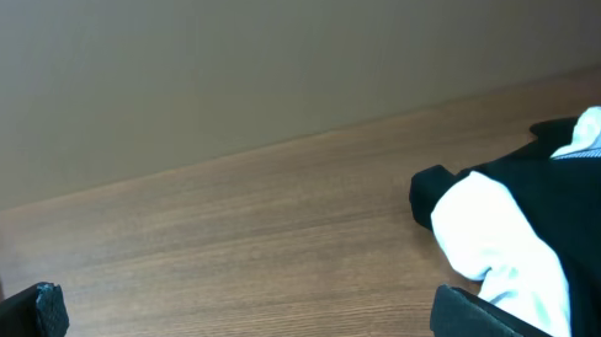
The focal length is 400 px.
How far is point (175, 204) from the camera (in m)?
0.564
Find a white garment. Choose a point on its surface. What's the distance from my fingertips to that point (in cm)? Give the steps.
Where the fingertips would meet: at (248, 303), depth ≈ 9.5 cm
White garment: at (492, 245), depth ≈ 28.8 cm
Forward = object depth - fingertip depth = 28.8 - 9.5 = 19.3 cm
Right of the fingertips ≈ 17.7 cm
Down from the fingertips ≈ 2.9 cm
Straight-line distance = sqrt(forward^2 + right^2 + down^2) = sqrt(19.3^2 + 17.7^2 + 2.9^2) = 26.3 cm
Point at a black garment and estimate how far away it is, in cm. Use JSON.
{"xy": [579, 196], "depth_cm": 32.0}
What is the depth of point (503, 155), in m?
0.429
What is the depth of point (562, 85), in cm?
51.5
